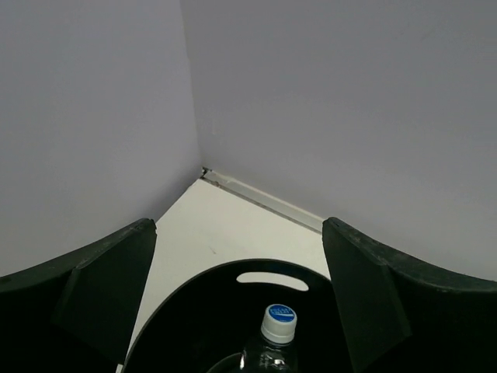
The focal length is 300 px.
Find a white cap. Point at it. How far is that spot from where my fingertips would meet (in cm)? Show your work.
Where the fingertips would meet: pixel (238, 224), depth ~ 14.9 cm
White cap: pixel (278, 325), depth ~ 28.3 cm
Ahead = object depth - fingertip depth = 28.3 - 14.9 = 13.4 cm
Right of the fingertips ~ 3.2 cm
Down from the fingertips ~ 11.0 cm
Distance = sqrt(ahead**2 + right**2 + down**2) = sqrt(13.4**2 + 3.2**2 + 11.0**2) = 17.6 cm
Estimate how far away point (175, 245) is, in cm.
54.7
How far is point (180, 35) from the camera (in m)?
0.480
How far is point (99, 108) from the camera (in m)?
0.404
